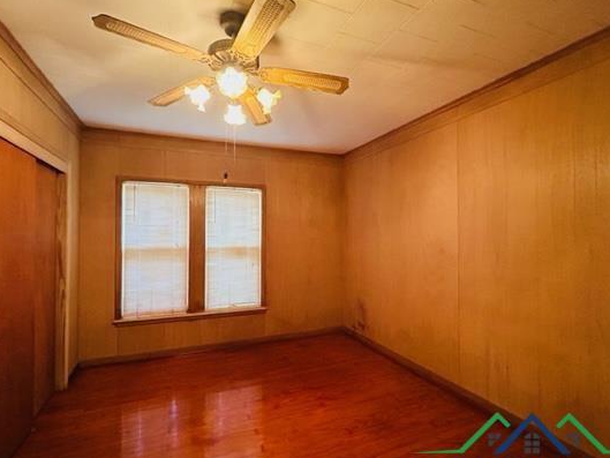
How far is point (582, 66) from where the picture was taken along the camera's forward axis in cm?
192

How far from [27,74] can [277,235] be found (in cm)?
276

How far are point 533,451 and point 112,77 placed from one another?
384cm

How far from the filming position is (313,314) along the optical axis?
4.14 meters

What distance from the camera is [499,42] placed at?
1.87 m

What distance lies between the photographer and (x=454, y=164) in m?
2.73

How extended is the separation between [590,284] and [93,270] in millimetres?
4106

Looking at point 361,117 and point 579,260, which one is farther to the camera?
point 361,117

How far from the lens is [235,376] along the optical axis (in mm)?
2930

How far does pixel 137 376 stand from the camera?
113 inches

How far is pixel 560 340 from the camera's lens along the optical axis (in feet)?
6.55

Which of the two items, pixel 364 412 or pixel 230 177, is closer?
pixel 364 412

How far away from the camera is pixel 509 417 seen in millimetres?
2280

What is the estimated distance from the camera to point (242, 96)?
6.11 ft

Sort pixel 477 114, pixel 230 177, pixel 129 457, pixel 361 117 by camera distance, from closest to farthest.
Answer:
1. pixel 129 457
2. pixel 477 114
3. pixel 361 117
4. pixel 230 177

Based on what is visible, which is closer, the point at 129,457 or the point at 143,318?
the point at 129,457

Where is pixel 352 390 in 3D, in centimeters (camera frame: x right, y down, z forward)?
(42, 146, 273)

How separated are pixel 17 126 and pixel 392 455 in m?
3.12

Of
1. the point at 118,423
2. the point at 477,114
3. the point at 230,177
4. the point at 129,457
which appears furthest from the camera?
the point at 230,177

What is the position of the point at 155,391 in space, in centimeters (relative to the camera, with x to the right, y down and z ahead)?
(-135, 146, 261)

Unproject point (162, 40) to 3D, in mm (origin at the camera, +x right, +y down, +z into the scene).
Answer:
(-625, -815, 1295)

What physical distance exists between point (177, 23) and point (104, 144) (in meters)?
2.15

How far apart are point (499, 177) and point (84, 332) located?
411 centimetres
